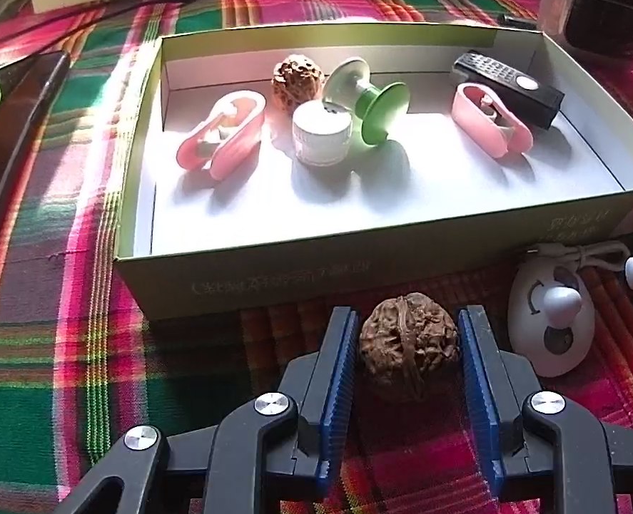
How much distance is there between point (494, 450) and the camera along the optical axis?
0.069 m

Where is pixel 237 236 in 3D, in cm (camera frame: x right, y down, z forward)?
(-3.2, -0.8, 17.4)

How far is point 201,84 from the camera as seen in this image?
0.231m

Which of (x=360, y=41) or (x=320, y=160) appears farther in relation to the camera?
(x=360, y=41)

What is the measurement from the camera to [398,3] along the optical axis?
1.074 feet

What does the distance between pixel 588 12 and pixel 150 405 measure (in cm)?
36.2

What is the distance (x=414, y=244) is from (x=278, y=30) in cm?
14.9

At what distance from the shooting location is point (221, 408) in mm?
137

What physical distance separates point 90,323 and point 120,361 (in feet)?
0.070

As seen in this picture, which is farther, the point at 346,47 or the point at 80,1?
the point at 80,1

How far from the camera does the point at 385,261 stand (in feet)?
0.481

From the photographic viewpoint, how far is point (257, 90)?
0.232 metres

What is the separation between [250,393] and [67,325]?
7.8 centimetres

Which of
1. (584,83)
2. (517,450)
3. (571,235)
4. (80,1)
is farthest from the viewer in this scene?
(80,1)

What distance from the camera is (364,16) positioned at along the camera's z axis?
0.297m

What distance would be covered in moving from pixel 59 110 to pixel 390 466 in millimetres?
254

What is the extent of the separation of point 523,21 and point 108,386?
39.1 centimetres

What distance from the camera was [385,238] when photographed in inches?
5.33

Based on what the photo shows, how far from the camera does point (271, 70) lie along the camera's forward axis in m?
0.233

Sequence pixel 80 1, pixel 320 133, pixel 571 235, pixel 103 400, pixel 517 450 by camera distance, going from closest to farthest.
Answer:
pixel 517 450, pixel 103 400, pixel 571 235, pixel 320 133, pixel 80 1

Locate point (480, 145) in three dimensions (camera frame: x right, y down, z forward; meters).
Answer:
(0.084, -0.057, 0.210)

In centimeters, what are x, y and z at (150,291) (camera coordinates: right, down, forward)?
(-5.5, 1.2, 13.7)
